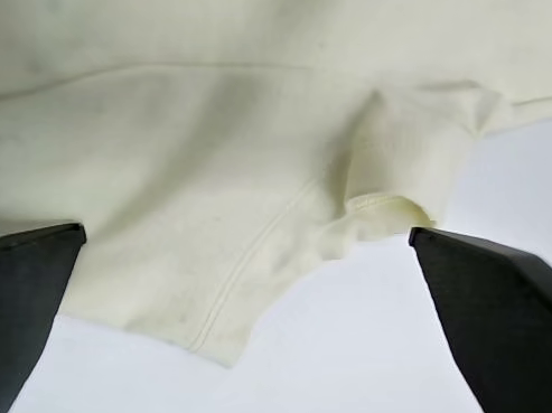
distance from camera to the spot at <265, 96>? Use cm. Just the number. 10.0
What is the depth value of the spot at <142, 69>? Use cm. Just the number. 8.7
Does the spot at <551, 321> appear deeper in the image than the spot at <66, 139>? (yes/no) No.
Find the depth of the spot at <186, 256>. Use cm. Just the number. 11.0
